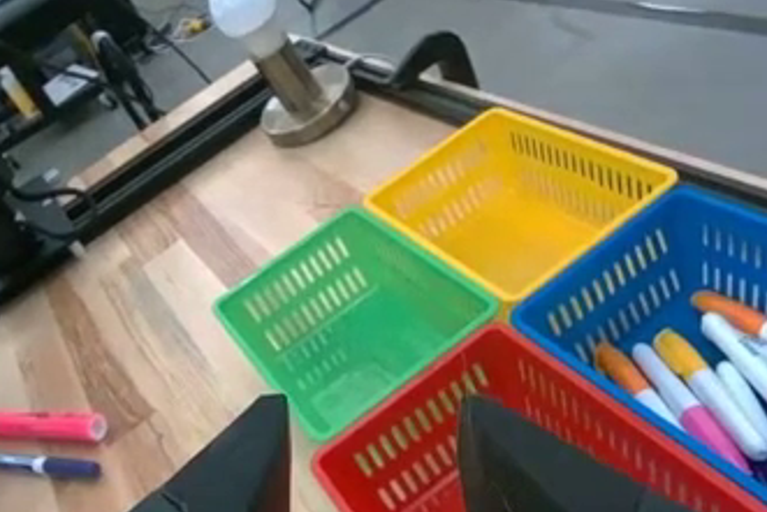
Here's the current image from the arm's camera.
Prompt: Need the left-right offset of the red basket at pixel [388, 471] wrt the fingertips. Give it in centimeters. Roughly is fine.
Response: right by 3

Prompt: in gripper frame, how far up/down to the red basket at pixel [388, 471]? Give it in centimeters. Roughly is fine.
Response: down by 15

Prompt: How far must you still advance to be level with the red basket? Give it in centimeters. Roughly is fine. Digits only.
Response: 21

